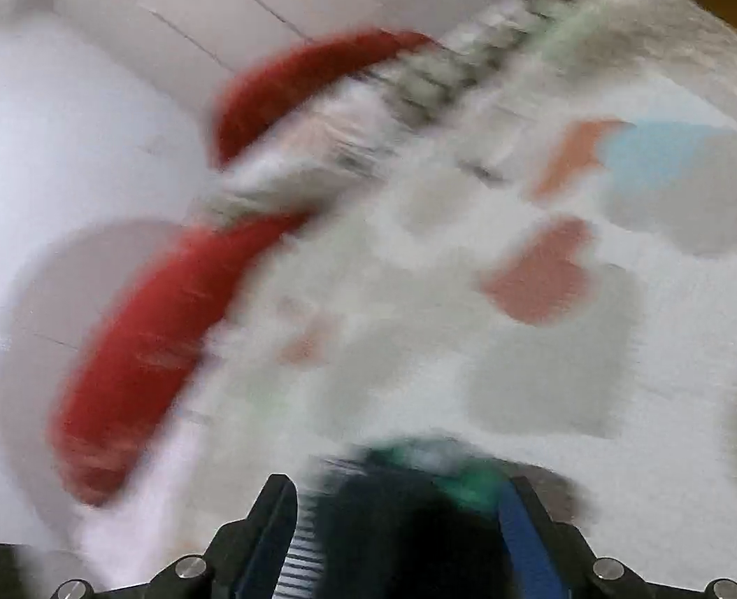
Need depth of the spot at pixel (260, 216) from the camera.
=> Approximately 859 millimetres.
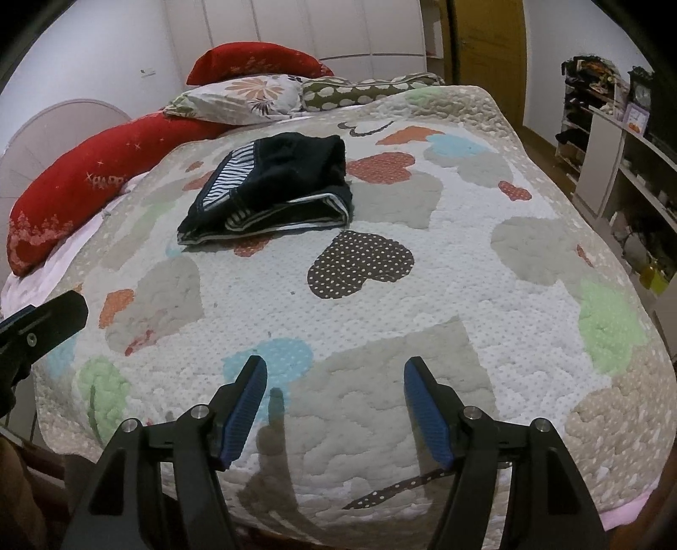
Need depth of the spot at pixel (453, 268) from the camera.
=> Approximately 175 millimetres.
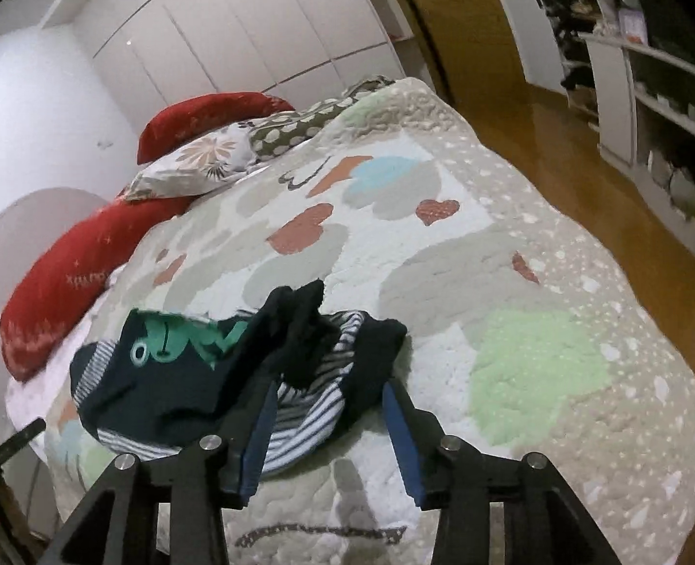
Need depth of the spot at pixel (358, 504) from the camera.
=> Approximately 128 millimetres.
